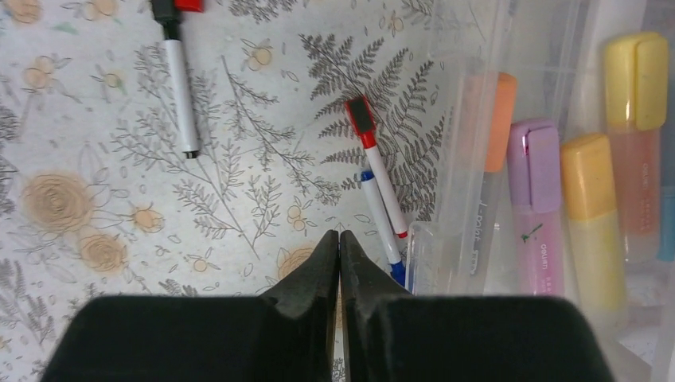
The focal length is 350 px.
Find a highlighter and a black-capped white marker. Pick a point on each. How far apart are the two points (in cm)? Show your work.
Highlighter: pixel (636, 53), depth ~ 15.7 cm
Black-capped white marker: pixel (190, 150), depth ~ 21.7 cm
Difference in the image plane ~ 23.4 cm
Depth difference = 21.7 - 15.7 = 6.0 cm
Straight-line distance = sqrt(difference in the image plane**2 + depth difference**2) = sqrt(23.4**2 + 6.0**2) = 24.2 cm
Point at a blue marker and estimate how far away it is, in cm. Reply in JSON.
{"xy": [368, 183], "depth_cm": 23.9}
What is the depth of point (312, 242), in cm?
25.2
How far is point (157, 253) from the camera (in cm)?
23.8
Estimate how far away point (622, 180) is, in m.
0.174
